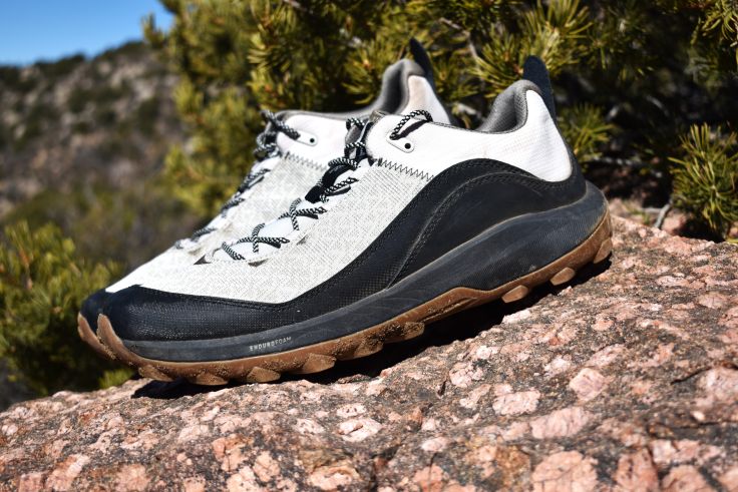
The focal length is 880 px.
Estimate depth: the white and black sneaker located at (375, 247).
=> The camera is 0.467 metres from the white and black sneaker located at (375, 247).
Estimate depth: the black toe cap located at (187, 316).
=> The camera is 0.451 metres from the black toe cap located at (187, 316).
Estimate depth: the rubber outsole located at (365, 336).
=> The camera is 0.456 metres from the rubber outsole located at (365, 336).
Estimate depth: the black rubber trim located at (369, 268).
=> The camera is 0.465 metres from the black rubber trim located at (369, 268).
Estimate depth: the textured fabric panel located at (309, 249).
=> The camera is 0.469 metres from the textured fabric panel located at (309, 249).
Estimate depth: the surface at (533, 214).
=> The camera is 0.487 metres from the surface at (533, 214).
